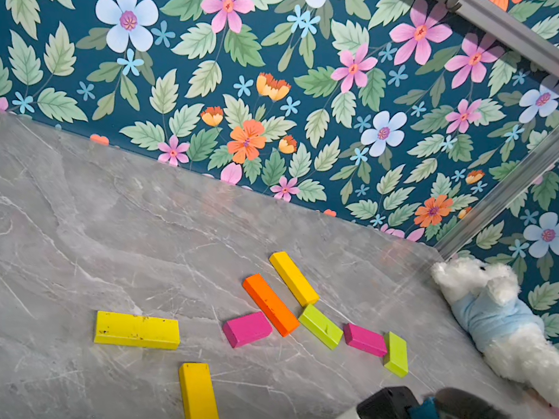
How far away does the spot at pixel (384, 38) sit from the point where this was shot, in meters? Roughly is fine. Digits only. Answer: 0.64
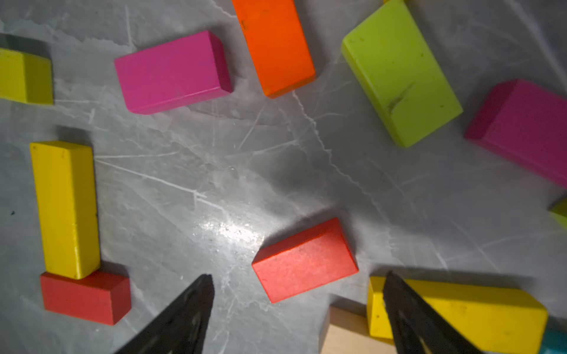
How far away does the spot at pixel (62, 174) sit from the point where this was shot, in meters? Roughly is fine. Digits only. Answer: 0.13
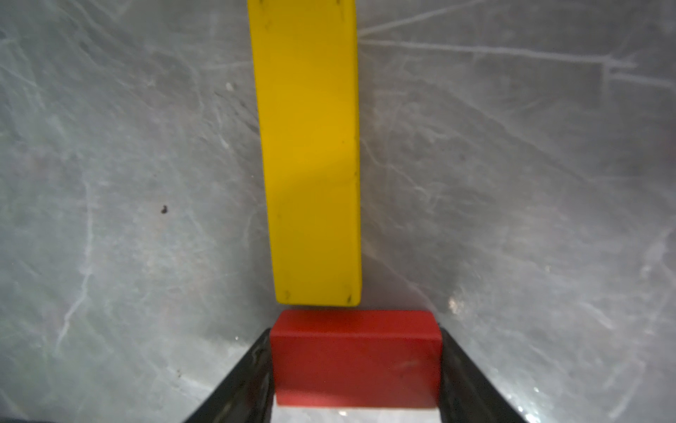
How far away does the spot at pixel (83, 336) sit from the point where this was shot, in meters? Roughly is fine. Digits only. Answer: 0.11
